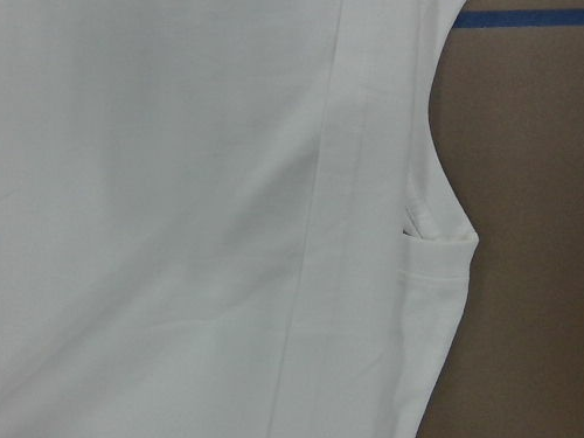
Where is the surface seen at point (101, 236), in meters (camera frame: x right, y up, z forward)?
(-0.116, -0.010, 0.337)

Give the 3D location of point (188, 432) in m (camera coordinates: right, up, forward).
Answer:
(-0.059, -0.122, 0.318)

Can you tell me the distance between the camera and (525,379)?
291 mm

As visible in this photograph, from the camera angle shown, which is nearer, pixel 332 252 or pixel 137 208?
pixel 332 252

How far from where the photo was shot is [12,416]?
1.114 feet

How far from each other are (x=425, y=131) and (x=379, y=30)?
6.6 cm

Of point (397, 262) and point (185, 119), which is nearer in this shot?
point (397, 262)

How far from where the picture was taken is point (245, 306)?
1.037 feet

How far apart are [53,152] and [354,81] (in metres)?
0.19

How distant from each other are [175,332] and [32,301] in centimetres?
9.5

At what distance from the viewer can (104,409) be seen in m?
0.33

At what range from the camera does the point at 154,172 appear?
33.2 centimetres

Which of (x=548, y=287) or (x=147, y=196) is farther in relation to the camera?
(x=147, y=196)

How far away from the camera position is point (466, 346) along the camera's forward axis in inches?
11.69

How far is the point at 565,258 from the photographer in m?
0.29

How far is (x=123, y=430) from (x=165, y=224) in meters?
0.12

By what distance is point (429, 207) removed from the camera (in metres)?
0.30

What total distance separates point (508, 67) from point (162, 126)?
20.8 centimetres

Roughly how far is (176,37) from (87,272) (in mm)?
154

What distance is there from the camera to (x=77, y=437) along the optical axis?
329 mm

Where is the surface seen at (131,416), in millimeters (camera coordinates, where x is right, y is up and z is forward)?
(-93, -114, 324)
